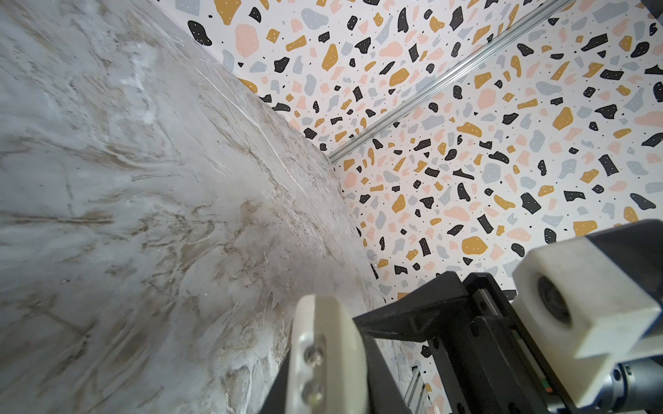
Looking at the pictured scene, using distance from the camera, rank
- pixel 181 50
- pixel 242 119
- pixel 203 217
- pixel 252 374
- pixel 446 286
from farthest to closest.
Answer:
pixel 242 119 → pixel 181 50 → pixel 203 217 → pixel 252 374 → pixel 446 286

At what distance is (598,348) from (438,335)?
0.110m

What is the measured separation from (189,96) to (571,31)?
1.007 metres

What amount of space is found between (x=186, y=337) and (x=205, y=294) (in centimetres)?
4.1

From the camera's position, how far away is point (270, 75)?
0.608m

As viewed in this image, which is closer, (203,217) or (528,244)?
(203,217)

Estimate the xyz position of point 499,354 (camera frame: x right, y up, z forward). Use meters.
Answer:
(0.093, -0.076, 0.130)

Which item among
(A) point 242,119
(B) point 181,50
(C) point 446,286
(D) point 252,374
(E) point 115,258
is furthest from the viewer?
(A) point 242,119

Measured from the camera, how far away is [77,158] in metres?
0.199

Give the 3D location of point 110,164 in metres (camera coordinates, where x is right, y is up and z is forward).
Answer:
(-0.201, 0.036, 0.220)

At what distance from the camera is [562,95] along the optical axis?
700 millimetres

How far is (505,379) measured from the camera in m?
0.125

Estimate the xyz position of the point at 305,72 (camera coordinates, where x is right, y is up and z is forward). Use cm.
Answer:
(-6.8, 32.5, 63.8)

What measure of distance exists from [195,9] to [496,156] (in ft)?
2.728

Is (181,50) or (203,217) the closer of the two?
(203,217)

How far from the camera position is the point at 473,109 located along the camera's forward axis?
78.9 cm

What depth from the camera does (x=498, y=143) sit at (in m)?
0.748

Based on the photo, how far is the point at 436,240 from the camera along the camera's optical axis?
30.15 inches

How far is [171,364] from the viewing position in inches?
7.39

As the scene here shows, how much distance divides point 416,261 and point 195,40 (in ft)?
2.560

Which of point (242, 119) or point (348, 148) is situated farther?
point (348, 148)

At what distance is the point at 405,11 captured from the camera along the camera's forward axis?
59.5 centimetres
